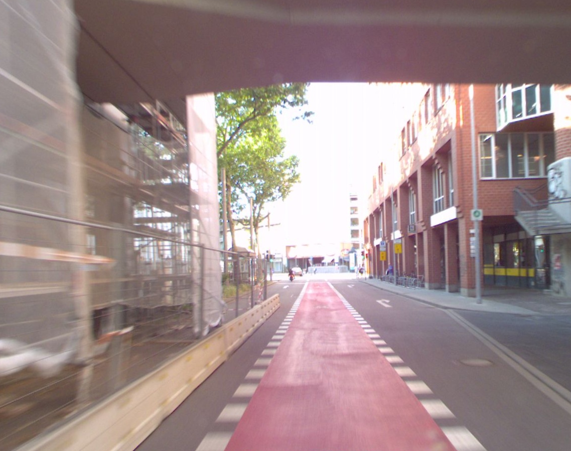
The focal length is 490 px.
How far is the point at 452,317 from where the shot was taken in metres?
14.1

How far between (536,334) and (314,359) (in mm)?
5228

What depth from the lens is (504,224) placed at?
27326mm

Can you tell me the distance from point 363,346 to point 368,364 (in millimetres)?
1777

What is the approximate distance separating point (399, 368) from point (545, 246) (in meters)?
18.2

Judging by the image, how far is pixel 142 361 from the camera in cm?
856

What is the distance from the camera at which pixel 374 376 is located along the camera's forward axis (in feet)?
22.1

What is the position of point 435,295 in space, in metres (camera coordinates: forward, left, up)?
(22.61, -7.24, -3.31)

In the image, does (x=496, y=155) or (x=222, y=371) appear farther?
(x=496, y=155)

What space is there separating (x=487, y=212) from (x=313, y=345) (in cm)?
1480

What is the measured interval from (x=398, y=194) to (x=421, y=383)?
32.0 metres

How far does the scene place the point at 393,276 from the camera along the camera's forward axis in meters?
38.3

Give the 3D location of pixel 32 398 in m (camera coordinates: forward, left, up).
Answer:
(6.20, 3.13, -2.15)

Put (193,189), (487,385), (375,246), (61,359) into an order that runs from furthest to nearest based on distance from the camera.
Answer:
(375,246) → (193,189) → (487,385) → (61,359)

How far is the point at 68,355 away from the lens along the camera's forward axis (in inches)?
202

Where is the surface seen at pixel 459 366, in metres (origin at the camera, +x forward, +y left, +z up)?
(7.28, -2.75, -2.18)

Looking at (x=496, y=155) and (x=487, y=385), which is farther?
(x=496, y=155)

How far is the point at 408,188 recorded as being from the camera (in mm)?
36701

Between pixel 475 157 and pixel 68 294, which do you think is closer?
pixel 68 294

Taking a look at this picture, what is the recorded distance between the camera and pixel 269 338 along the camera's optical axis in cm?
1083

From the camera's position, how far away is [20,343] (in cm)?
455

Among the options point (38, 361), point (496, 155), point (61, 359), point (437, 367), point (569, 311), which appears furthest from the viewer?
point (496, 155)

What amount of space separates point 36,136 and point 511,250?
2913cm
